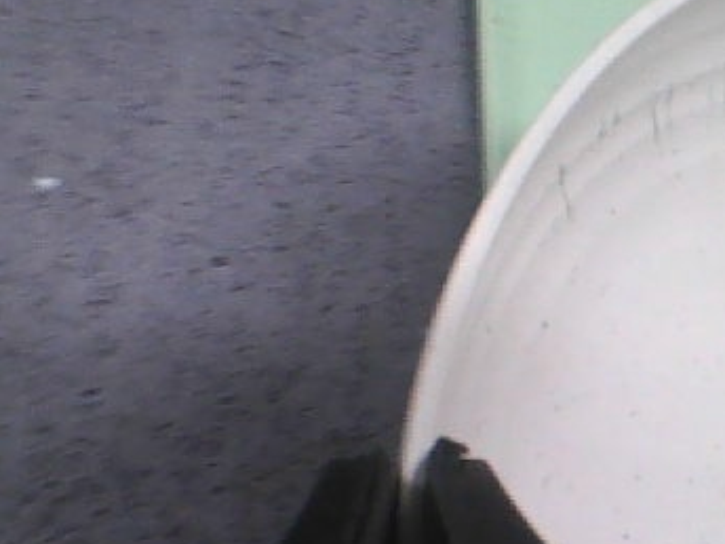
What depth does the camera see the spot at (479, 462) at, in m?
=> 0.120 m
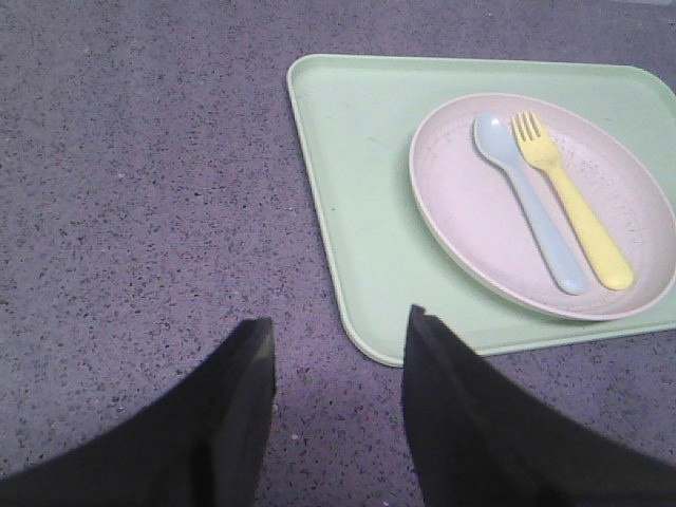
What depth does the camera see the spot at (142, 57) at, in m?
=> 0.399 m
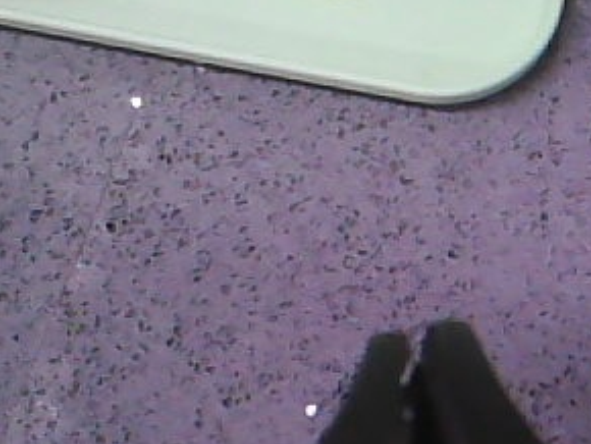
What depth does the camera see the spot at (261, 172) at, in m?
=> 0.290 m
